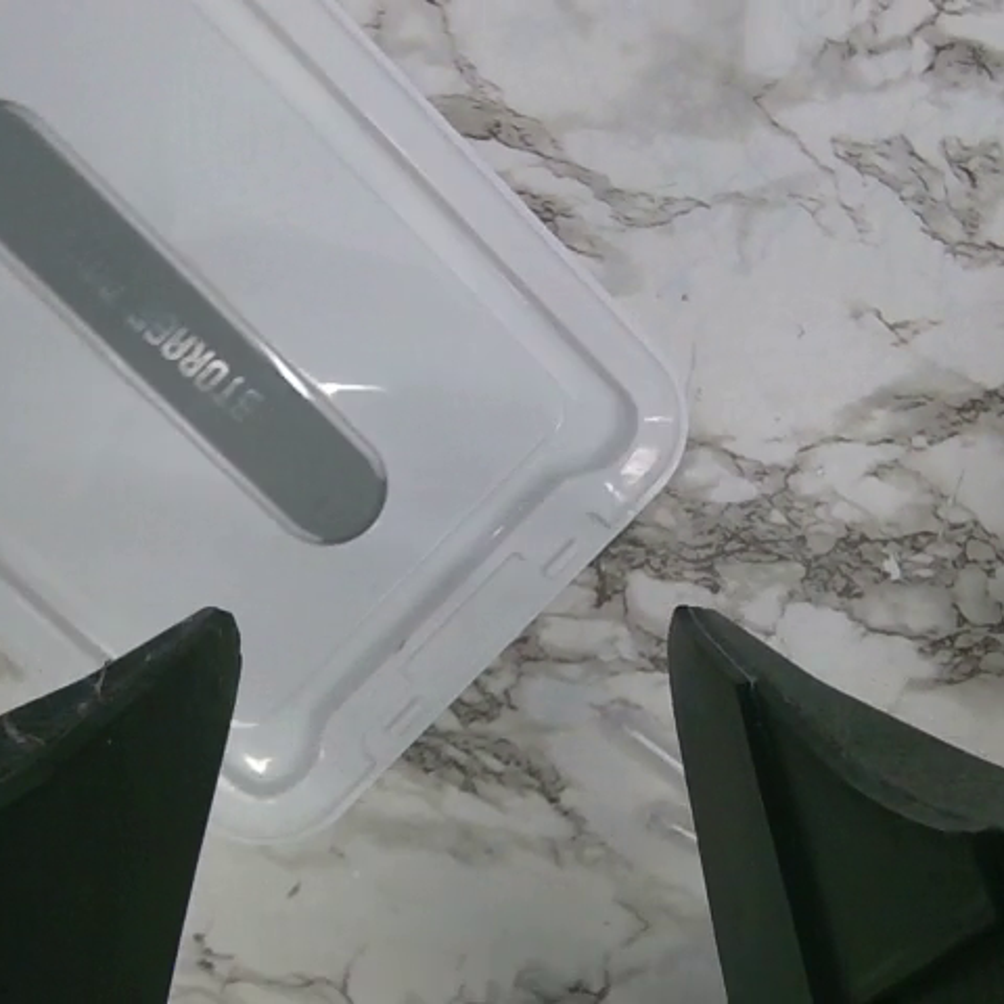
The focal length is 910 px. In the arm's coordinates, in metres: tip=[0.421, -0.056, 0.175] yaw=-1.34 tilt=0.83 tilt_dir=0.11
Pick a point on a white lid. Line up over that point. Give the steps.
White lid: at (78, 260)
Spot straight below the gripper: (412, 550)
Error right in the image: about -0.100 m
Error up in the image: about 0.088 m
Image right, in the arm's axes = (cos(yaw), sin(yaw)) = (cos(-1.34), sin(-1.34)) = (0.229, -0.973)
Image up, in the arm's axes = (-sin(yaw), cos(yaw)) = (0.973, 0.229)
Move = error right * image right + error up * image up = -0.100 * (0.229, -0.973) + 0.088 * (0.973, 0.229) = (0.063, 0.117) m
Goal = tip + move = (0.421, -0.056) + (0.063, 0.117) = (0.484, 0.061) m
Distance to move = sqrt(0.063^2 + 0.117^2) = 0.133 m
Lined up to begin with (within 0.02 m)? 0.133 >= 0.02, so no
